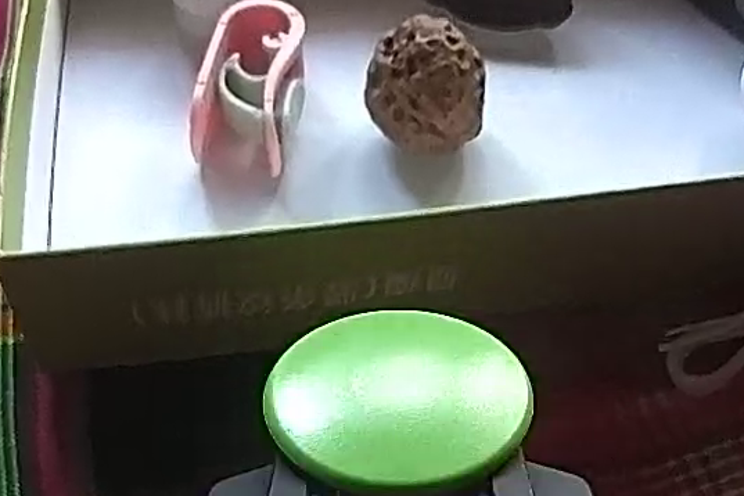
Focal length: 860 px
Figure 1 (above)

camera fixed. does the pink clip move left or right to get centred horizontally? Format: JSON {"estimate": "right"}
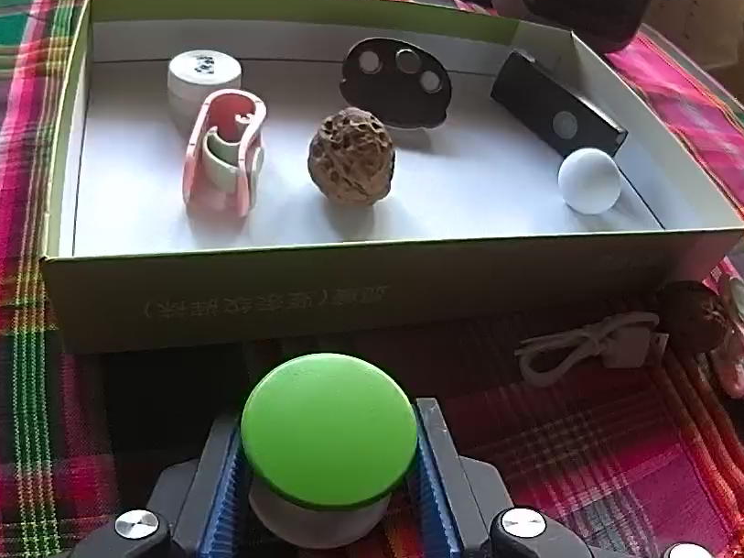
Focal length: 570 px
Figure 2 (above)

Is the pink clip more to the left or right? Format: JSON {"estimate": "left"}
